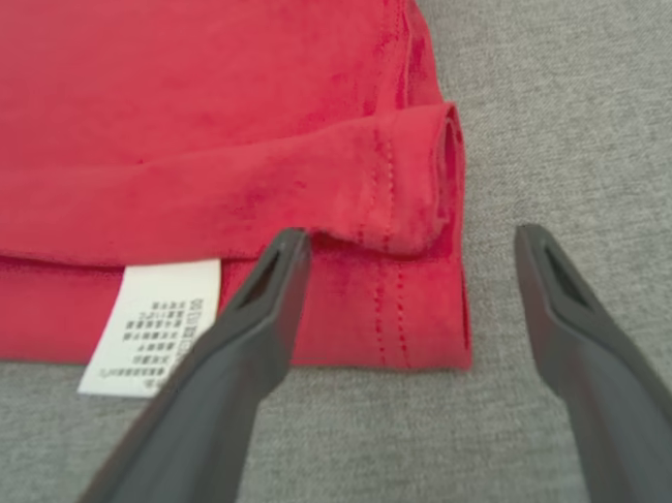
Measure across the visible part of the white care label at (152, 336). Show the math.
Physical size ≈ 3.3 cm
Opposite edges: (129, 396), (182, 264)
Size in the image = √((182 - 129)² + (396 - 264)²) = 142 px
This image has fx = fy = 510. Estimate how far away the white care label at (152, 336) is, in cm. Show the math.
Distance = focal length · physical size / size in the image = 510 · 3.3 / 142 = 11.9 cm
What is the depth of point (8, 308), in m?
0.135
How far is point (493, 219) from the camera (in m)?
0.127
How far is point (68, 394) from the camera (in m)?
0.124
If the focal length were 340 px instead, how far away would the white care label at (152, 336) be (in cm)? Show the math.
Distance = focal length · physical size / size in the image = 340 · 3.3 / 142 = 7.9 cm
